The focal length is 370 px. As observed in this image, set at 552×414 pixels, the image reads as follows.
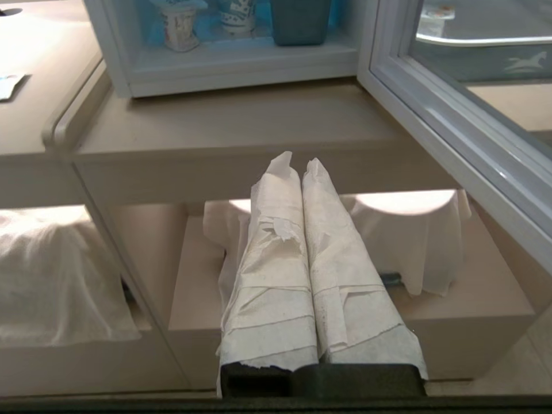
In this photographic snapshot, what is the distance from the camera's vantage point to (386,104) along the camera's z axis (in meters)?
0.466

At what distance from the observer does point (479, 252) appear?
3.118 ft

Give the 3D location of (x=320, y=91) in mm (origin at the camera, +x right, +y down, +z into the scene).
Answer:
(65, -171, 554)

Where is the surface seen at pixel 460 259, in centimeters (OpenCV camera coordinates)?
(41.6, 11.9, 84.9)

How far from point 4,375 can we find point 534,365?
1.521 metres

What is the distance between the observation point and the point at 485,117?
0.364 m

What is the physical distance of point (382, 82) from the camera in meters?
0.475

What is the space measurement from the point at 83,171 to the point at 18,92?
22.0cm

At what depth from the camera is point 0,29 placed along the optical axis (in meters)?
0.813

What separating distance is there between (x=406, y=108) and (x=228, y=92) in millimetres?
263

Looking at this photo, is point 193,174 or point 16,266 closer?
point 193,174

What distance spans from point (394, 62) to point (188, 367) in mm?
871

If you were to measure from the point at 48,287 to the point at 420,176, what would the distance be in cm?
78.9

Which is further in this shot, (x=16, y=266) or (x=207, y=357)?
(x=207, y=357)

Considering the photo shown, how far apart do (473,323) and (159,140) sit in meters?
0.795

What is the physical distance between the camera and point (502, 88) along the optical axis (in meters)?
0.553

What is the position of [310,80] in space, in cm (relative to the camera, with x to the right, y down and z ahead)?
(5.3, -19.6, 57.7)

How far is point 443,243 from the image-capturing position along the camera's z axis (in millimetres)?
773

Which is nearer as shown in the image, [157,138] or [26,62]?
[157,138]

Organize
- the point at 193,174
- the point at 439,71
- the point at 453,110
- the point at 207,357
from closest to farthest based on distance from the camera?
1. the point at 453,110
2. the point at 439,71
3. the point at 193,174
4. the point at 207,357

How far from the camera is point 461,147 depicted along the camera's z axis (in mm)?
364

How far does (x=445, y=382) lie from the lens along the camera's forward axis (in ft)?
3.684

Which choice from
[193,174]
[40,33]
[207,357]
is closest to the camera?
[193,174]
